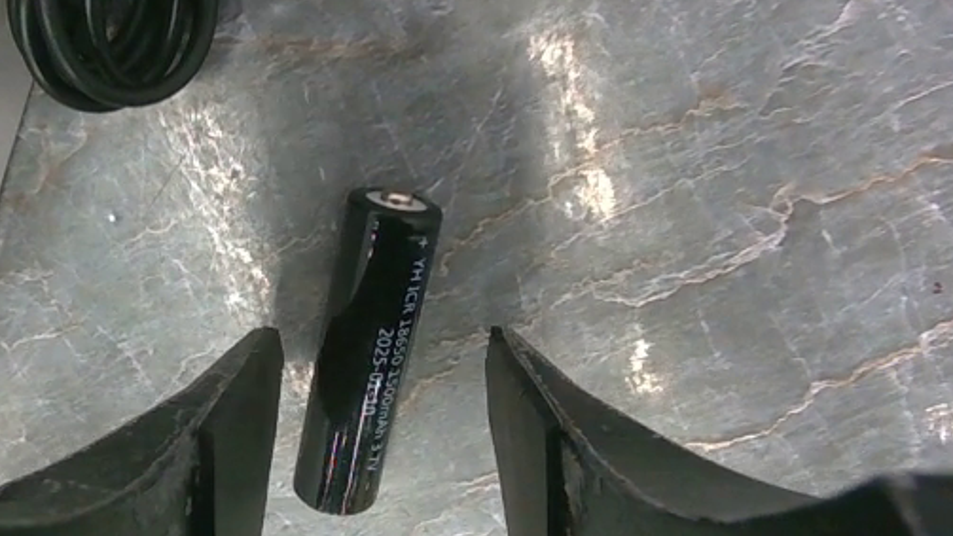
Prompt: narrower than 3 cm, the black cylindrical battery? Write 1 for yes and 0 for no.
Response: 1

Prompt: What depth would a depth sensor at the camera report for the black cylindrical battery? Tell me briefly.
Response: 13.4 cm or so.

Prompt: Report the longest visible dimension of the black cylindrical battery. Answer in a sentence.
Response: It's about 6.7 cm long.

